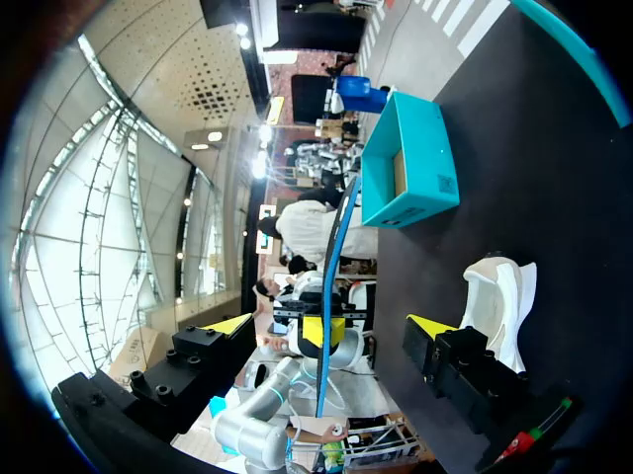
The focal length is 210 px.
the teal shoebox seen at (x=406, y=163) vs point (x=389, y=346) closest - the teal shoebox seen at (x=406, y=163)
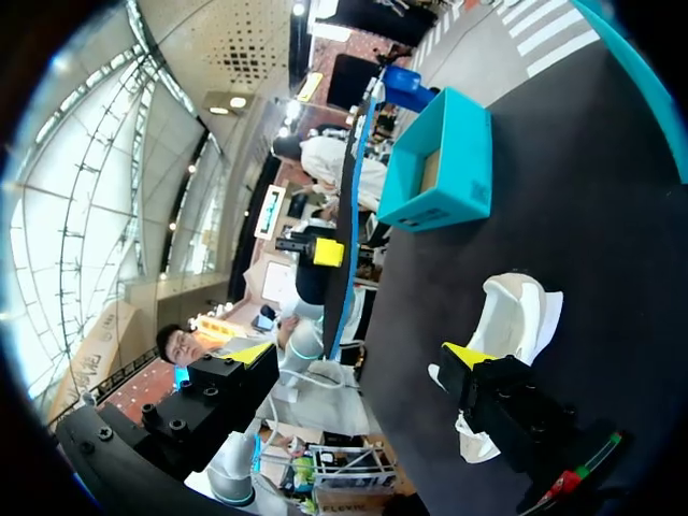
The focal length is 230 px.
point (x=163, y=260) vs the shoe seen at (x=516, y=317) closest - the shoe seen at (x=516, y=317)
